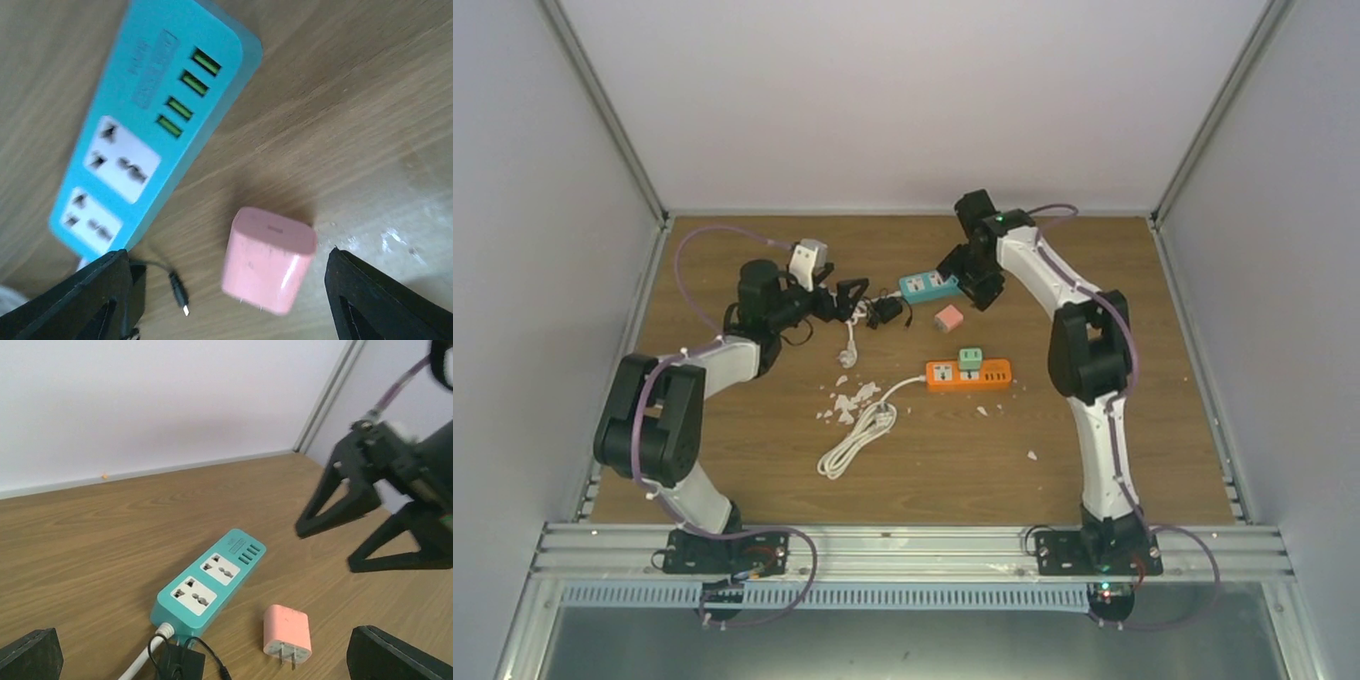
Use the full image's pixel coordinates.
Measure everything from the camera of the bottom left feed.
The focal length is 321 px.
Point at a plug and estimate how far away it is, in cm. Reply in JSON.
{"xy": [286, 632], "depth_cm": 29.7}
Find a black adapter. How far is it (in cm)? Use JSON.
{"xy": [174, 677], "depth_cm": 20.7}
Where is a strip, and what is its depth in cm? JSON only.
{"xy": [211, 583], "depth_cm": 31.1}
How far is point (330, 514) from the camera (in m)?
0.236
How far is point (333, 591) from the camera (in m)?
0.406
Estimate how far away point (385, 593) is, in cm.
43.6
